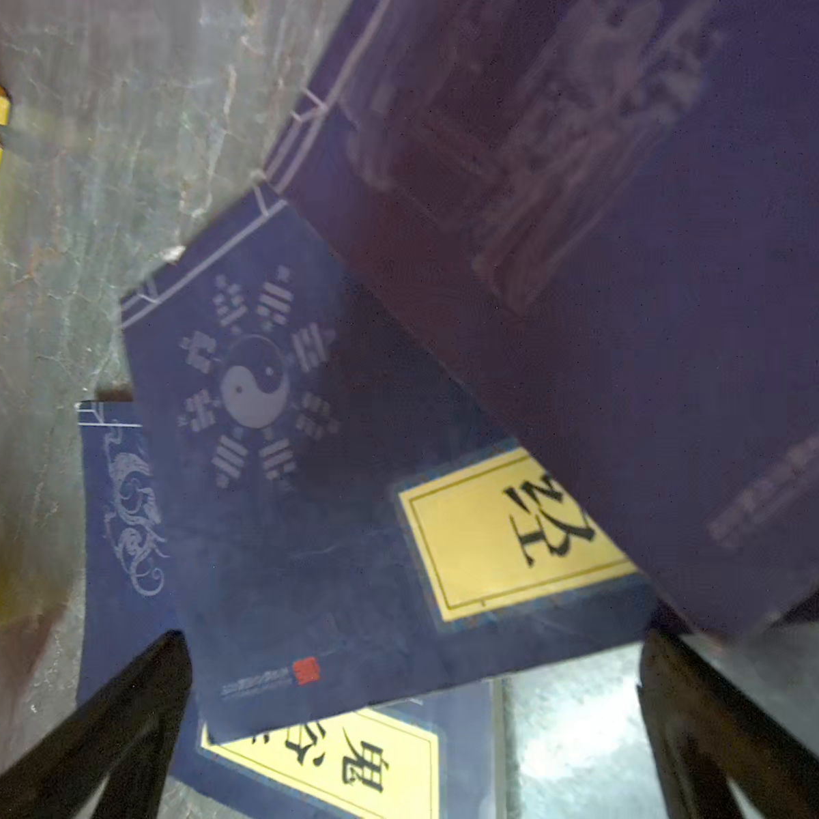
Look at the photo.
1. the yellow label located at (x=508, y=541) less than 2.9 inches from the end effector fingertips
yes
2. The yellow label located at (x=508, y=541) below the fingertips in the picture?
no
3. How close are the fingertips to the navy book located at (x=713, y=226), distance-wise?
about 3.6 inches
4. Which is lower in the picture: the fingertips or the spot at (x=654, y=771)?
the spot at (x=654, y=771)
